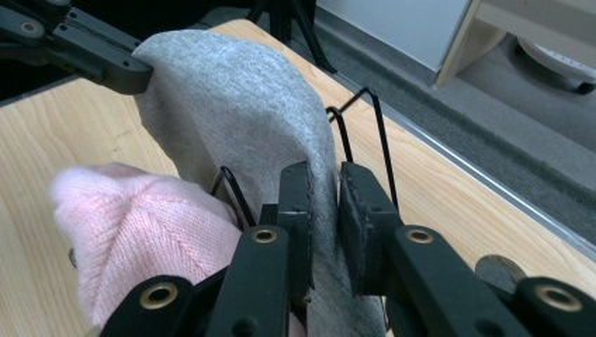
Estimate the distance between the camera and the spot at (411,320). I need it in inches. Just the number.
2.3
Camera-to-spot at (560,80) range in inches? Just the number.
54.3
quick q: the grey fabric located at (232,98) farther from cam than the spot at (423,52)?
Nope
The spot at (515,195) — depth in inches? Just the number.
40.1
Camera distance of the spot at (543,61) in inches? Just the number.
53.1
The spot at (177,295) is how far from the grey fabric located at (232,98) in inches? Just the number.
2.9
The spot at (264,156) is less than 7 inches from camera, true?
Yep
